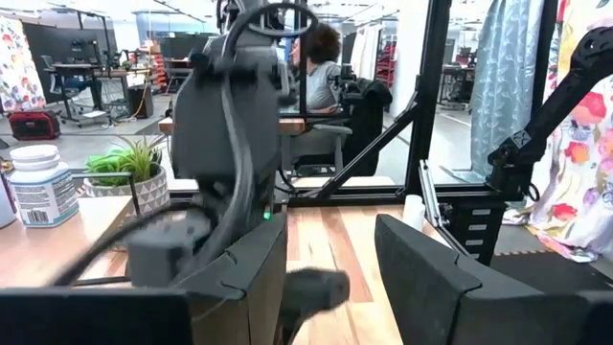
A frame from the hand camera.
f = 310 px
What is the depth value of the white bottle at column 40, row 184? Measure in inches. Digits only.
13
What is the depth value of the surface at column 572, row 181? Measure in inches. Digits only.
83
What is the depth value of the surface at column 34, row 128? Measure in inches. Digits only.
143
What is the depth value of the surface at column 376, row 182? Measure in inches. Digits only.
33
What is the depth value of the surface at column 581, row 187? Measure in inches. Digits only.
81
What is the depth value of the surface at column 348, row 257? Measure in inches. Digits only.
22
